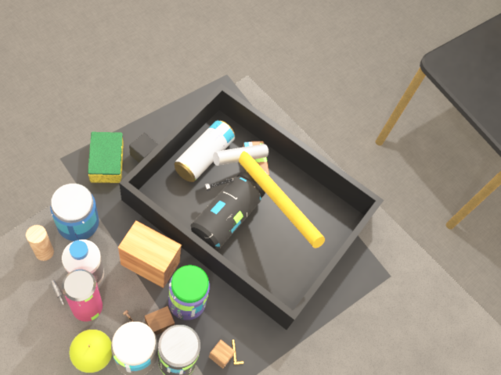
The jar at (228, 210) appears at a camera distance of 114 centimetres.
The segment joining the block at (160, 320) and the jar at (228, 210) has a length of 23 centimetres.
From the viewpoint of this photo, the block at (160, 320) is 108 centimetres away.
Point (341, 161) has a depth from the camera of 217 centimetres.
